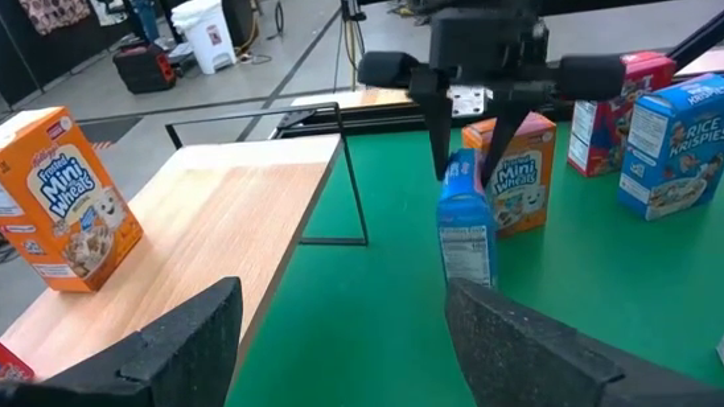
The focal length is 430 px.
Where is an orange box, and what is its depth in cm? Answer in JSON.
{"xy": [31, 175], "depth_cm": 27.8}
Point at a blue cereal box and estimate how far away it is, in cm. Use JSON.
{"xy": [674, 159], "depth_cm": 38.8}
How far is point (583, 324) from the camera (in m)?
0.362
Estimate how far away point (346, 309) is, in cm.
44.1
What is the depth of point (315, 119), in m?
0.767
